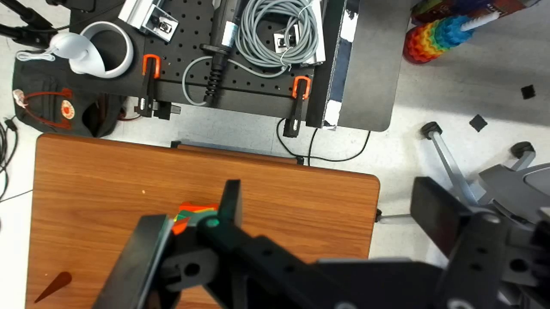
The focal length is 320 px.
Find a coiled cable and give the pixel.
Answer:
(275, 38)

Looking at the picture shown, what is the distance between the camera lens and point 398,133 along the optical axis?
1353mm

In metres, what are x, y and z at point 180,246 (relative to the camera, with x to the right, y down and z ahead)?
(-0.033, 0.031, 0.108)

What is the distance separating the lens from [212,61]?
20.62 inches

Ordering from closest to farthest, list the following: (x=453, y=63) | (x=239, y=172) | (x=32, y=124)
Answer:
(x=239, y=172) < (x=32, y=124) < (x=453, y=63)

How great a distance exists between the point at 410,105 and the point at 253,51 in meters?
1.014

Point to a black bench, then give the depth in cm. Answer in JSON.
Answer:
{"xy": [185, 46], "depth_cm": 54.2}

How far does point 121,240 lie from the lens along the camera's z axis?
550 mm

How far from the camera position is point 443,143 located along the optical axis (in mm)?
1229

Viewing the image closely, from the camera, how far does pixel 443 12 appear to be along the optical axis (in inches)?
43.36

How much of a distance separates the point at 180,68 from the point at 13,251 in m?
1.321

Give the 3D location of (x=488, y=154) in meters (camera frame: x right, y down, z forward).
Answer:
(0.914, -0.005, 1.356)

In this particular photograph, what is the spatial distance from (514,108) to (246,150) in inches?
45.35

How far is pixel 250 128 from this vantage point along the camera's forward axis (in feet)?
4.448

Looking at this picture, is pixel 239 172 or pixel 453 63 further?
pixel 453 63

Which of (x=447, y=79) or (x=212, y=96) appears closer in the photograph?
(x=212, y=96)

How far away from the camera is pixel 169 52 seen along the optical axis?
1.785 feet

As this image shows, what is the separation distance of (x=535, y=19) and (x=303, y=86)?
53.03 inches

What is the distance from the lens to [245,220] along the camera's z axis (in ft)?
1.797
